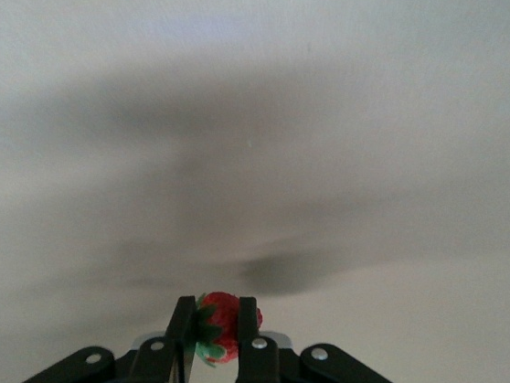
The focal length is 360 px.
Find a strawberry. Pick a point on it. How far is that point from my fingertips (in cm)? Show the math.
Where the fingertips would meet: at (217, 317), depth ~ 16.4 cm
Strawberry: at (217, 346), depth ~ 15.0 cm
Ahead = object depth - fingertip depth = 15.0 - 16.4 = -1.4 cm
Right of the fingertips ~ 0.1 cm
Down from the fingertips ~ 0.8 cm
Total distance = sqrt(ahead**2 + right**2 + down**2) = sqrt((-1.4)**2 + 0.1**2 + 0.8**2) = 1.6 cm
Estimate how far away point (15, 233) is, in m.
0.186
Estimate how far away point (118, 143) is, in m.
0.163
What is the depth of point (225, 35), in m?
0.142
